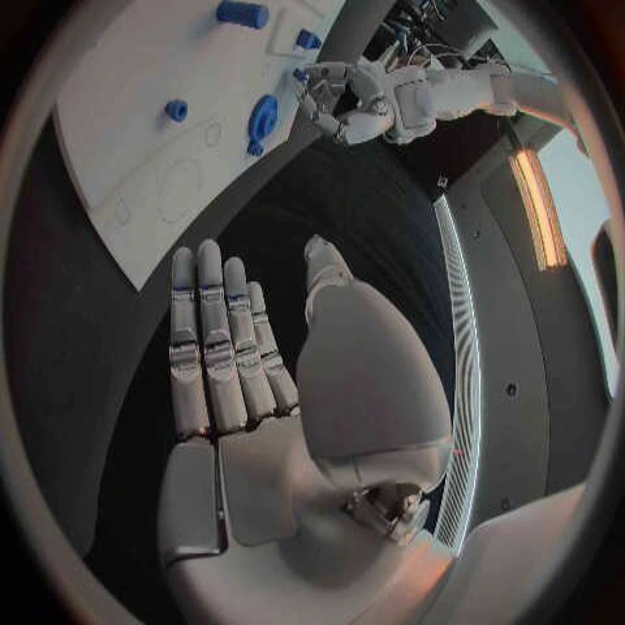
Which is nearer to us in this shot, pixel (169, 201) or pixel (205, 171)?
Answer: Going with pixel (169, 201).
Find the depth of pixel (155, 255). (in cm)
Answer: About 15.4 cm from the camera.
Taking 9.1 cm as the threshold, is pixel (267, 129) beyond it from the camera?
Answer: yes
